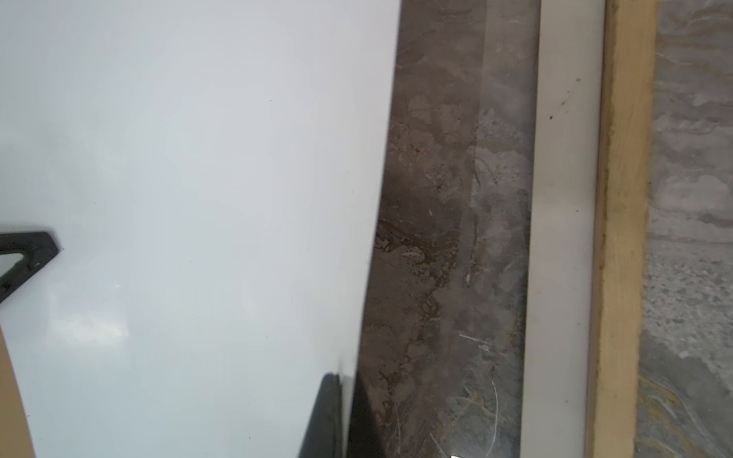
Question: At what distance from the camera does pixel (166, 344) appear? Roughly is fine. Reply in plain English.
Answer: Measured from the camera, pixel (166, 344) is 18 centimeters away.

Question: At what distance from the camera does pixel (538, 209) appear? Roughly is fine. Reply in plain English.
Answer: Measured from the camera, pixel (538, 209) is 18 centimeters away.

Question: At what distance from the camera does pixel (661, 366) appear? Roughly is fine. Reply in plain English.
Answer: Measured from the camera, pixel (661, 366) is 17 centimeters away.

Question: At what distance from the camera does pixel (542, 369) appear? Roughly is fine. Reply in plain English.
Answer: Measured from the camera, pixel (542, 369) is 18 centimeters away.

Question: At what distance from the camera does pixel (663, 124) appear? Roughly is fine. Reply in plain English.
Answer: Measured from the camera, pixel (663, 124) is 16 centimeters away.

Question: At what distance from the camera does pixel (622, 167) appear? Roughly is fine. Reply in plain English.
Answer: Measured from the camera, pixel (622, 167) is 16 centimeters away.

